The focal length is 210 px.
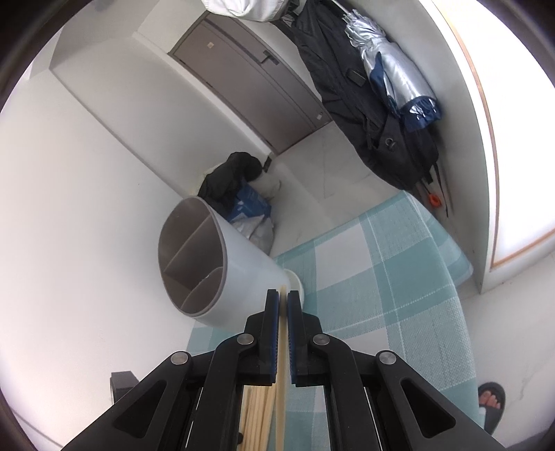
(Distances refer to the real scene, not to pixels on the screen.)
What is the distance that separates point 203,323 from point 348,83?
1.345 ft

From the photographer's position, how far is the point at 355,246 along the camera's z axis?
0.248 metres

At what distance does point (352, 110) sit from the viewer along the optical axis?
1.031 ft

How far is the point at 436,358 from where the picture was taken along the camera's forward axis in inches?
4.38

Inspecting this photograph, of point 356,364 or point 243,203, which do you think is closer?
point 356,364

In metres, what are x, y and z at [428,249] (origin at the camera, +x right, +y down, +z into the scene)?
(0.140, 0.008, 0.172)

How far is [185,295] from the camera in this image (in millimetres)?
228

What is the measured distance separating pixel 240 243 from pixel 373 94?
0.322 metres

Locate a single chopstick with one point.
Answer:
(282, 347)

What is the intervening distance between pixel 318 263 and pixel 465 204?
0.359 meters

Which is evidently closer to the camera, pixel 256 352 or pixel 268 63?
pixel 256 352

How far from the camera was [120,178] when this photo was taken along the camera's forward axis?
957 mm

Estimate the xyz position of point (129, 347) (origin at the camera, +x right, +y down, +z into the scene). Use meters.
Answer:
(-0.734, 0.507, 0.730)

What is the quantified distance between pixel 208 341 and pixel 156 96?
2057 millimetres

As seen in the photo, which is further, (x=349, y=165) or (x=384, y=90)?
(x=349, y=165)

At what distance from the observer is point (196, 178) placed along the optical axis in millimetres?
1471

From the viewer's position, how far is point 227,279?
0.594 ft

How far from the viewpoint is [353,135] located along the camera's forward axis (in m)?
0.367
